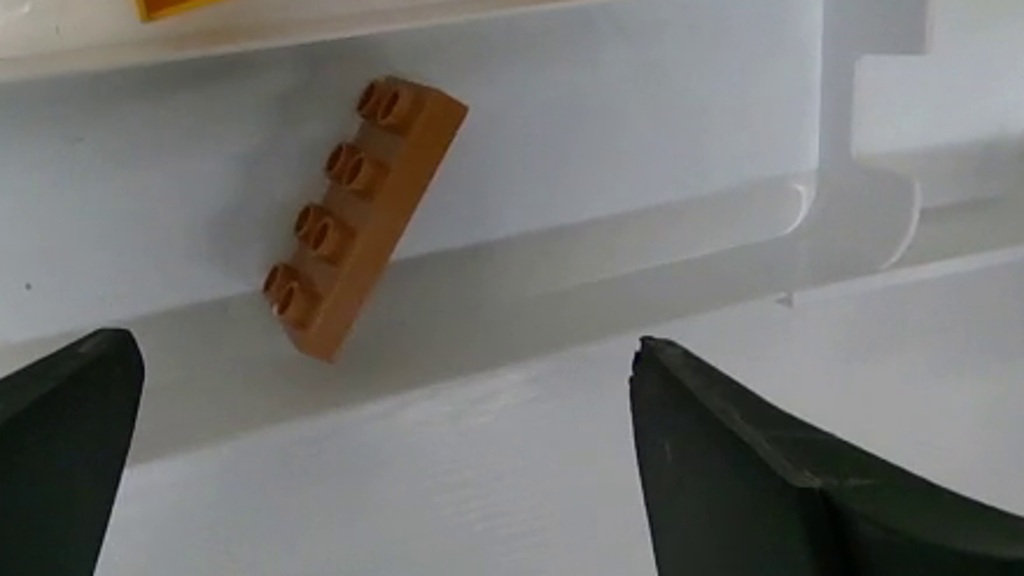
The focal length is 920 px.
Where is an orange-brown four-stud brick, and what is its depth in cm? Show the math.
Pixel: (367, 218)
Opposite edges: (292, 339), (423, 86)
Apparent size = sqrt((423 - 292)^2 + (339 - 86)^2) = 285 px
True size: about 6.2 cm
Distance = focal length * true size / apparent size = 920 * 6.2 / 285 = 20.0 cm
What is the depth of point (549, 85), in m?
0.236
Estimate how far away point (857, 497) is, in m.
0.081
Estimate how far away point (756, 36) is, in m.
0.254
